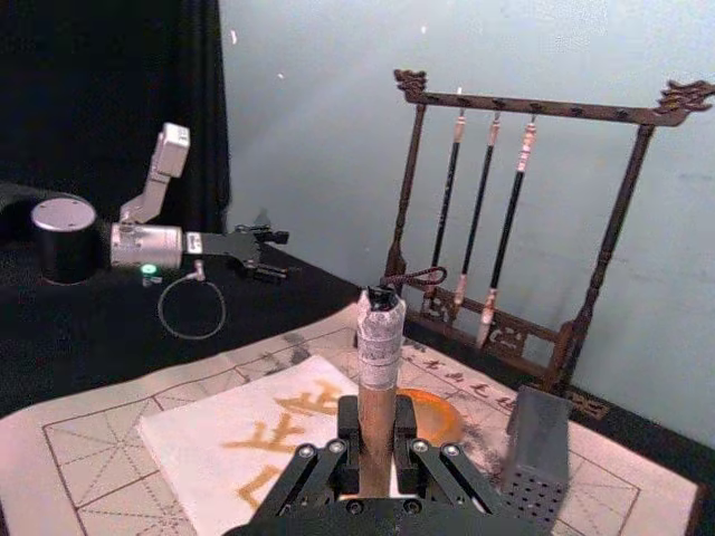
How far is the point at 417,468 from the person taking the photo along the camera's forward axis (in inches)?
5.25

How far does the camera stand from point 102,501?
35.0 cm

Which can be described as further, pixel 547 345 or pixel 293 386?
pixel 547 345

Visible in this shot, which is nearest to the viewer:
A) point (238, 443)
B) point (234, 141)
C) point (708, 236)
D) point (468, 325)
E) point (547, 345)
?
point (238, 443)

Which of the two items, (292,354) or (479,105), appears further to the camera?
(292,354)

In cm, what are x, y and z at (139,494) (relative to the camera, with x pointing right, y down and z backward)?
(-17.8, 18.6, -35.9)

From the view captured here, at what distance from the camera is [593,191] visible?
1.778ft

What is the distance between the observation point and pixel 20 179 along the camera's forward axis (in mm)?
869

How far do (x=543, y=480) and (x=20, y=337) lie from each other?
24.61 inches

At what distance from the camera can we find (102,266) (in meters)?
0.504

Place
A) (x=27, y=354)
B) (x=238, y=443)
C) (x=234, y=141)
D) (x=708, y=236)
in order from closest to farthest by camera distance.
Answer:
(x=238, y=443) < (x=708, y=236) < (x=27, y=354) < (x=234, y=141)

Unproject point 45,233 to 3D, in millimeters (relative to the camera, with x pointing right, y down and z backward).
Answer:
(-317, -35, -446)

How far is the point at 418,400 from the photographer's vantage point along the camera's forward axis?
490 millimetres

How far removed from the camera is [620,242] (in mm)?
531

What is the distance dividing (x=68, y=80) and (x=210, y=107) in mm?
287

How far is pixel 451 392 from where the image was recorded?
54.2 cm

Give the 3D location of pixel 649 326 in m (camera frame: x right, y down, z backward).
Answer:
(0.355, 0.070, -0.524)

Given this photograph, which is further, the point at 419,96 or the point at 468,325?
the point at 468,325

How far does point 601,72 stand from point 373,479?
55.2 cm

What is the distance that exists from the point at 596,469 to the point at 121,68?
1.096 meters

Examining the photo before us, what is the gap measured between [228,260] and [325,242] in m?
0.369

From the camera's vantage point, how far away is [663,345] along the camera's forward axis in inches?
20.38

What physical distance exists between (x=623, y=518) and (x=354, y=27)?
2.551 ft
